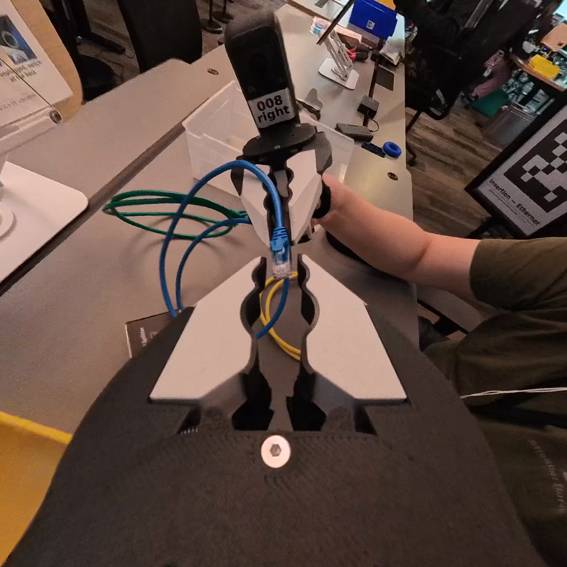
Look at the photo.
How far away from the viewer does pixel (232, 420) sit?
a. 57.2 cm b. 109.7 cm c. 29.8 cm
c. 29.8 cm
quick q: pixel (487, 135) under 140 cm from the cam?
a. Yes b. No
b. No
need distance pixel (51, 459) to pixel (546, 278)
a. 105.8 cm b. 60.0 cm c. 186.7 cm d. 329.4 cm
b. 60.0 cm
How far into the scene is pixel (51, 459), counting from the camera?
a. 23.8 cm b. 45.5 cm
a. 23.8 cm
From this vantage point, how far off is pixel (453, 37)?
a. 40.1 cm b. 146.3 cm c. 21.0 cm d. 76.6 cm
b. 146.3 cm
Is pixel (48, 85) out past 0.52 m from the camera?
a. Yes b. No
b. No
